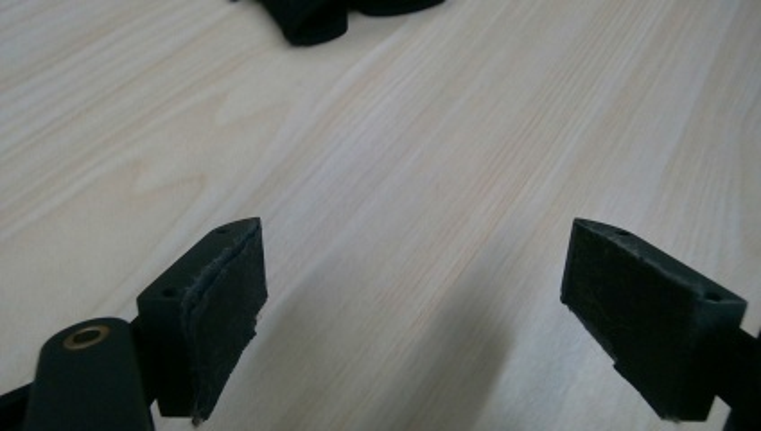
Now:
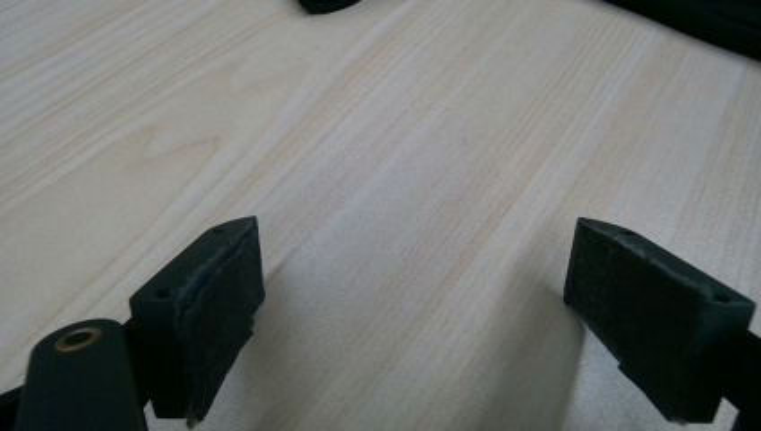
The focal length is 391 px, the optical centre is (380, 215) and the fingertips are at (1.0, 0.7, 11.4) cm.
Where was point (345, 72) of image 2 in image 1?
[328, 111]
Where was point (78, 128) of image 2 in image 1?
[62, 160]
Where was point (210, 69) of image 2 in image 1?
[195, 101]
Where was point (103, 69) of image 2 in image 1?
[85, 96]
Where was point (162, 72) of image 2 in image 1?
[146, 103]
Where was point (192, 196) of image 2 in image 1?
[180, 236]
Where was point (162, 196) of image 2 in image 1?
[150, 235]
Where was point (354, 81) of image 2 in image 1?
[336, 120]
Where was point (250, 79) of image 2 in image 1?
[234, 115]
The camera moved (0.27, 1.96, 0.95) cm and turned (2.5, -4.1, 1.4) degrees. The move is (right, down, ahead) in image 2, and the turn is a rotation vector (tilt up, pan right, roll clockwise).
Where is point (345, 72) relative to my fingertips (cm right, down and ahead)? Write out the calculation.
Match in image 1: (328, 111)
Lens distortion: small
Without the rotation = (328, 111) rotated by (-2.5, 4.1, -1.4) degrees = (354, 131)
Parallax in y = 131 - 72 = 59 px
Pixels from centre = 131 - 215 = -84 px
Depth = (focal length * move down - pixels from centre * move ahead) / parallax = (391 * 1.96 - (-84) * 0.95) / 59 = (766.36 - (-79.8)) / 59 = 846.16 / 59 = 14.3 cm
Right of the camera = (x - centre x) * depth / focal length = (345 - 380) * 14.3 / 391 = -1.3 cm
Down from the camera = (y - centre y) * depth / focal length = (72 - 215) * 14.3 / 391 = -5.2 cm
From the fingertips = (right, down, depth) - fingertips = (-1.3, -5.2, 14.3) - (1.0, 0.7, 11.4) = (-2.3, -5.9, 2.9) cm
Between the fingers? no
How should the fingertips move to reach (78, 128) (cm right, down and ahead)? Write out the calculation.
Match in image 1: (62, 160)
Lens distortion: small
Without the rotation = (62, 160) rotated by (-2.5, 4.1, -1.4) degrees = (106, 187)
Parallax in y = 187 - 128 = 59 px
Pixels from centre = 187 - 215 = -28 px
Depth = (focal length * move down - pixels from centre * move ahead) / parallax = (391 * 1.96 - (-28) * 0.95) / 59 = (766.36 - (-26.6)) / 59 = 792.96 / 59 = 13.4 cm
Right of the camera ~ -10.5 cm
Down from the camera ~ -3.0 cm
From the fingertips = (right, down, depth) - fingertips = (-10.5, -3.0, 13.4) - (1.0, 0.7, 11.4) = (-11.5, -3.7, 2.0) cm
Between the fingers? no
